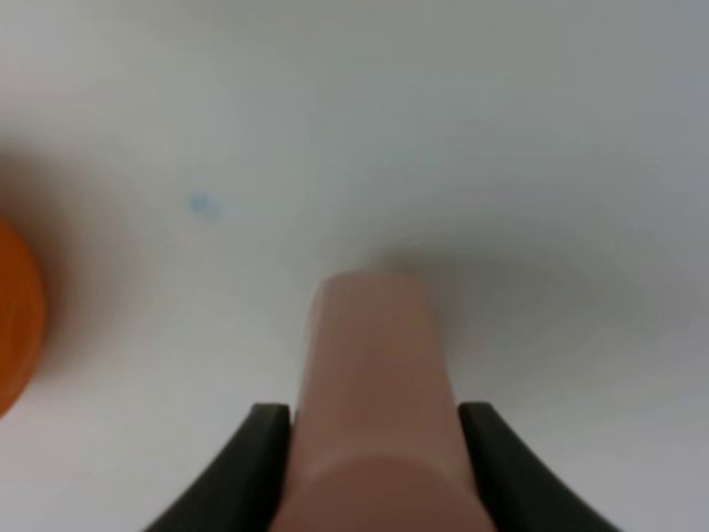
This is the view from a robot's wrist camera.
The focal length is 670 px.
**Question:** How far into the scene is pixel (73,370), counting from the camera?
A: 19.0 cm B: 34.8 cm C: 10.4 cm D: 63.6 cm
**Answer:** A

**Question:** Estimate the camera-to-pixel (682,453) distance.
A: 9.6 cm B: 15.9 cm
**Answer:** A

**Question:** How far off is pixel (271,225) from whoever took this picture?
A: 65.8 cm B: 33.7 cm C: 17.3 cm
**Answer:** C

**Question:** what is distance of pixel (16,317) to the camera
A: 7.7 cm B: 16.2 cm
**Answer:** B

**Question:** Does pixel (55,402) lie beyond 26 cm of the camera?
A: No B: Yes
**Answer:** A

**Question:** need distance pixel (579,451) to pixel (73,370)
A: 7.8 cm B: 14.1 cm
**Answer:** B

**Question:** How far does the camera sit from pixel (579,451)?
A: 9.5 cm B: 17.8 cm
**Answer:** B

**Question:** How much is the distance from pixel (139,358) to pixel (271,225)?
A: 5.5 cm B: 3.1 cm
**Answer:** A

